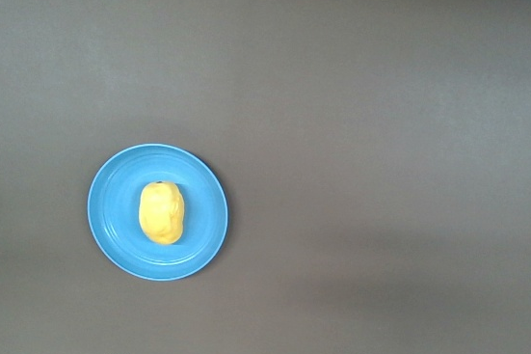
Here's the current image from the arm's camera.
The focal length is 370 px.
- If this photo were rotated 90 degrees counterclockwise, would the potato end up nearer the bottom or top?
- bottom
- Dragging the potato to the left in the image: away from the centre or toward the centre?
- away from the centre
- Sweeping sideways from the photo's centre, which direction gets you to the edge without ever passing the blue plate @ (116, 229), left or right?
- right
